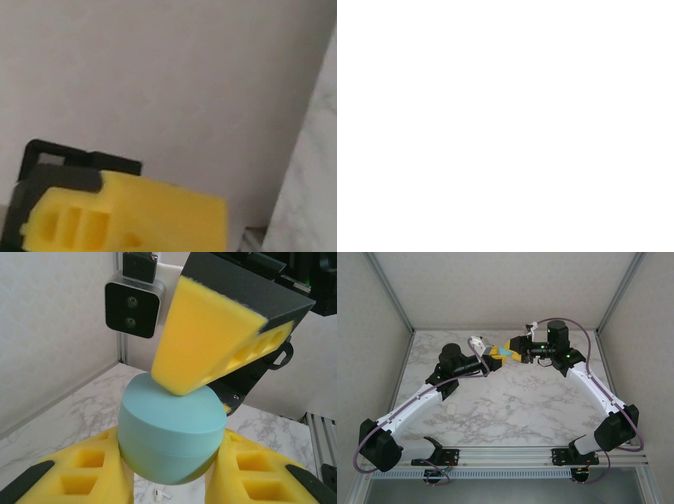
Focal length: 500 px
(1) how far away is the surface at (326,69) from the camera in this shot
A. 689 mm B. 352 mm
Solution: A
(2) Camera distance of the surface at (207,70)?
A. 259 mm B. 728 mm C. 434 mm D. 1220 mm
Solution: B
(3) i need the depth for the surface at (56,60)
A. 663 mm B. 1377 mm C. 2862 mm
Solution: A
